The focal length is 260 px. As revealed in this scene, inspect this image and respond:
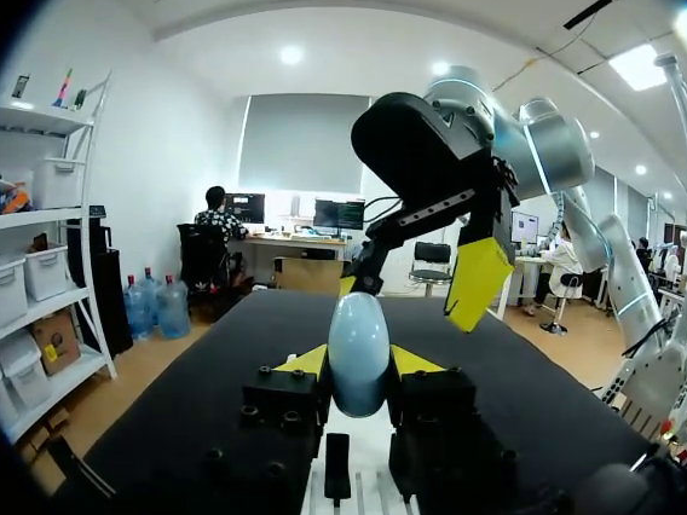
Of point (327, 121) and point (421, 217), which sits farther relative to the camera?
point (327, 121)

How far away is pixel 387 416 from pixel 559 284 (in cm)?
252.6

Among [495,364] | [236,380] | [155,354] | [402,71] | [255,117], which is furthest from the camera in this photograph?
[255,117]

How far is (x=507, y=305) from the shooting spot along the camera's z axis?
2.755m

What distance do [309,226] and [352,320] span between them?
283.6 centimetres

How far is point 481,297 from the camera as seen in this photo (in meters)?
0.099

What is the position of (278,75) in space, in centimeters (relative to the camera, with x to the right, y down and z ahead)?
(-73.8, -196.9, 219.8)

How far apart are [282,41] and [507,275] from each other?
2.465 meters

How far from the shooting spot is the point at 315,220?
275.5cm

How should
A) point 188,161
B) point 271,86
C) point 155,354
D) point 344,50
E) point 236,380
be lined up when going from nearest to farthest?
1. point 236,380
2. point 155,354
3. point 344,50
4. point 188,161
5. point 271,86

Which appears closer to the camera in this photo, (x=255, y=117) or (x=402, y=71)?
(x=402, y=71)

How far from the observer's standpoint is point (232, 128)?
277.2cm

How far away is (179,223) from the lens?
221.9cm

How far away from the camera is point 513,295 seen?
275.1 centimetres

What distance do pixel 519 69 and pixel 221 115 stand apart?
3.347m

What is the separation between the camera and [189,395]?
256 mm

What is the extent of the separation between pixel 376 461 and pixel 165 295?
1.913m

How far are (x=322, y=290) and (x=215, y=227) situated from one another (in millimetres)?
1056

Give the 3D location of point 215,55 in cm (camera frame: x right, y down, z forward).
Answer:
(-125.0, -189.1, 160.7)

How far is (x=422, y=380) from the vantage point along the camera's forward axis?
0.080m

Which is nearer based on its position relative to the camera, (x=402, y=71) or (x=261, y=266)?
(x=402, y=71)

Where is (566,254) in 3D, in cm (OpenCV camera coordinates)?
(203.2, -1.3, 166.9)

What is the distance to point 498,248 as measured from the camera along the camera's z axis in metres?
0.097
